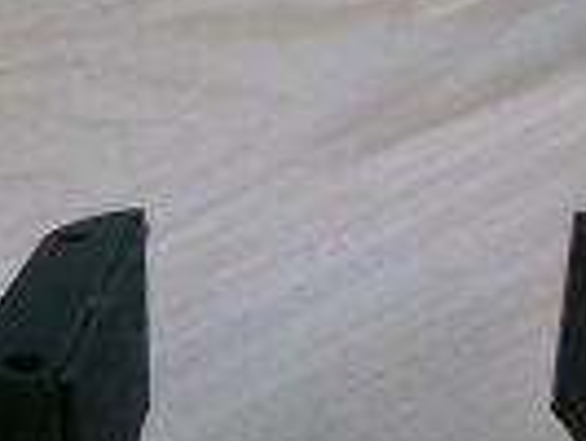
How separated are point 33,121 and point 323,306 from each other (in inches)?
2.29

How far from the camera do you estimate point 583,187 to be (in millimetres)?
165

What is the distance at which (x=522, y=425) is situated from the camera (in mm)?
138

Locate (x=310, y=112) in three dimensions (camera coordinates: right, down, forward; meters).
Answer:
(0.003, -0.018, 0.168)

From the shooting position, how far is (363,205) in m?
0.158

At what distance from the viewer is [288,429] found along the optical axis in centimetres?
13.4

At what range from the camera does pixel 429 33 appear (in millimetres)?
183

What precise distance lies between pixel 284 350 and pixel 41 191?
0.153 ft

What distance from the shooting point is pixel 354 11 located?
0.184 m

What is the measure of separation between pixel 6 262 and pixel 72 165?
21 millimetres

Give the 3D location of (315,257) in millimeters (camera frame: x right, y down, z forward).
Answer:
(3, 6, 151)

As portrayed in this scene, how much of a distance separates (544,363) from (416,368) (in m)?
0.020

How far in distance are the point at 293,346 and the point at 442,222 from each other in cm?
3.4

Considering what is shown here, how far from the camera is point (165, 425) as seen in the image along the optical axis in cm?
13.3

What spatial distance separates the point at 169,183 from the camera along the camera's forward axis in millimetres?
156

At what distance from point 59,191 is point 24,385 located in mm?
88

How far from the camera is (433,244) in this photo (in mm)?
155

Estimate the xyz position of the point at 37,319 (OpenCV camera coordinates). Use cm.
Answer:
(-2.0, 0.8, 7.6)
